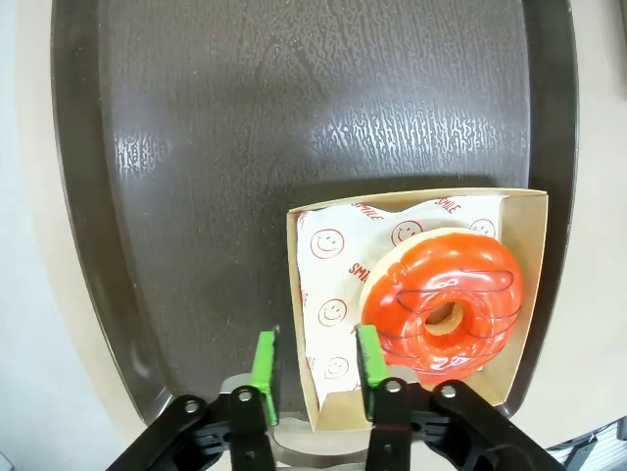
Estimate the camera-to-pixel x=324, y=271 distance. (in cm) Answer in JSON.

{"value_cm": 18.6}

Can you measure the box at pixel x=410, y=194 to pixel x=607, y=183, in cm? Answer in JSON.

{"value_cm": 15.8}

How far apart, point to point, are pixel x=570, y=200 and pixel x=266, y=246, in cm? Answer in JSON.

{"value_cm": 17.6}

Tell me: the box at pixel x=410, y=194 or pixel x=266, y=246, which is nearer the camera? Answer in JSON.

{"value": "box at pixel x=410, y=194"}

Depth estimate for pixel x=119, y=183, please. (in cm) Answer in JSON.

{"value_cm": 19.0}

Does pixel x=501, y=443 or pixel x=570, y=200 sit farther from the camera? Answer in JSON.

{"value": "pixel x=570, y=200"}

